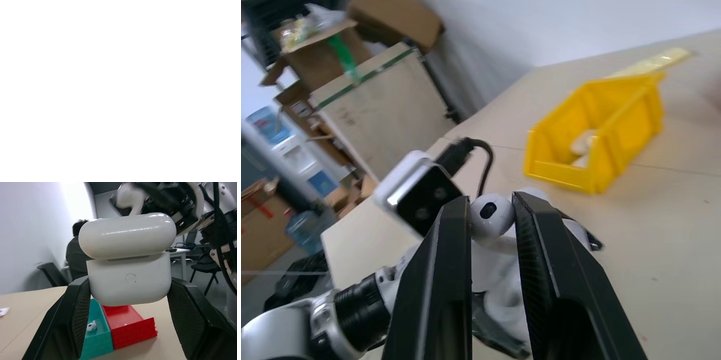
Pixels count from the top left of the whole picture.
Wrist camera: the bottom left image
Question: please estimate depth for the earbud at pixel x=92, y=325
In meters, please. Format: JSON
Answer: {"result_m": 0.295}

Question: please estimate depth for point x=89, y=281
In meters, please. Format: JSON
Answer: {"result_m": 0.094}

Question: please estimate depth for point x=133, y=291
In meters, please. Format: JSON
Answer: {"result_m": 0.086}

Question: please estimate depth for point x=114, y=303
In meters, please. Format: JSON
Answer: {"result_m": 0.090}

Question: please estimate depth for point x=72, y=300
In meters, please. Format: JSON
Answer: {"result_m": 0.068}

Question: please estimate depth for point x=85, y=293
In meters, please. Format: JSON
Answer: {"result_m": 0.086}

